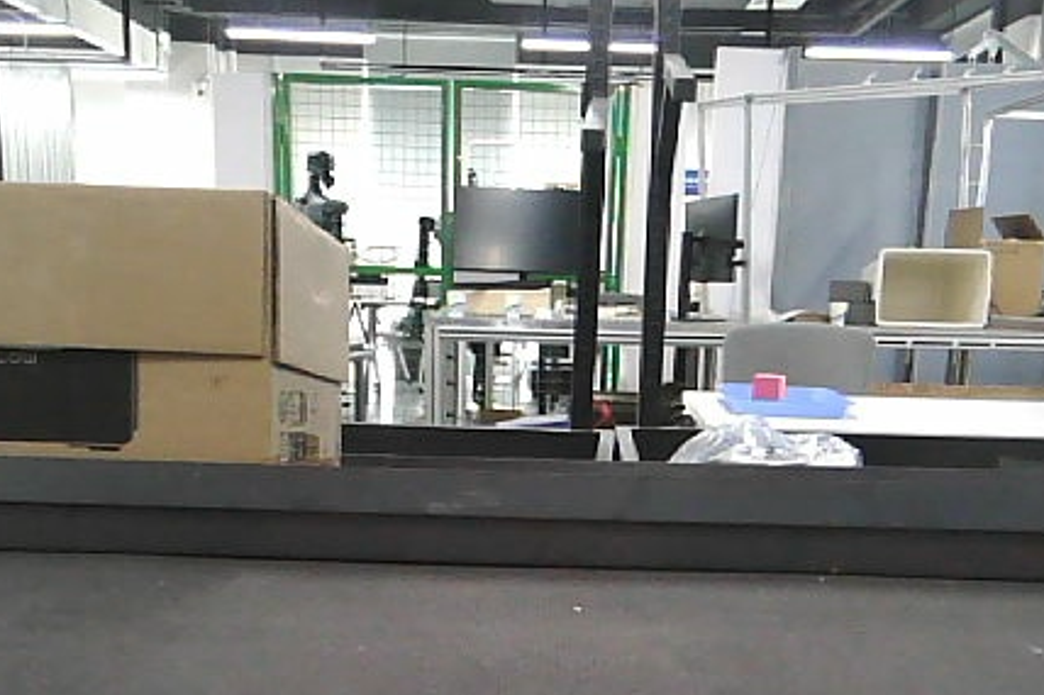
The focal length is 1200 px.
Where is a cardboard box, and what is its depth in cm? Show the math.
Pixel: (167, 325)
Opposite edges: (54, 452), (63, 186)
Apparent size = sqrt((63 - 54)^2 + (452 - 186)^2) = 266 px
Actual size: about 20.7 cm
Distance from the camera = focal length * actual size / apparent size = 1200 * 20.7 / 266 = 93.4 cm
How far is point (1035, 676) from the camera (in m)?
0.729
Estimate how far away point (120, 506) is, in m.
0.950
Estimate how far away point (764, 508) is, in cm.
92.8
